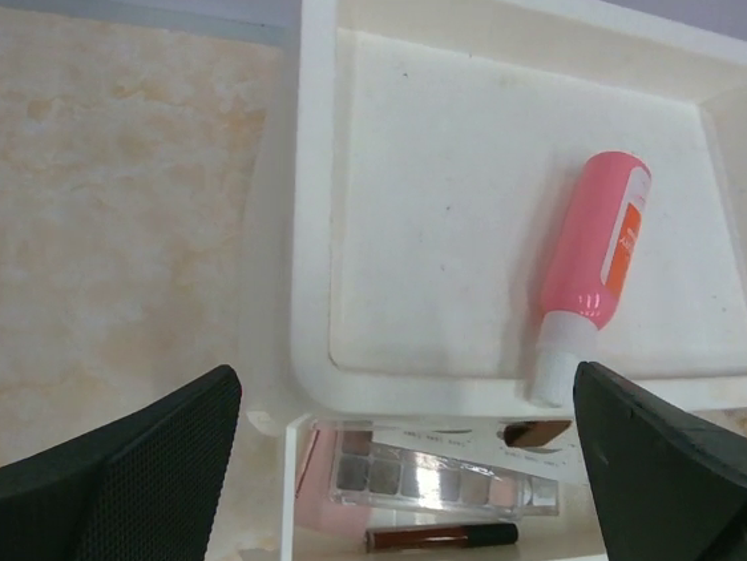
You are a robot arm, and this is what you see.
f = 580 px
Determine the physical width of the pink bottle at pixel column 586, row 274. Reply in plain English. To grasp the pink bottle at pixel column 586, row 274, the gripper must open about 3.1 cm.
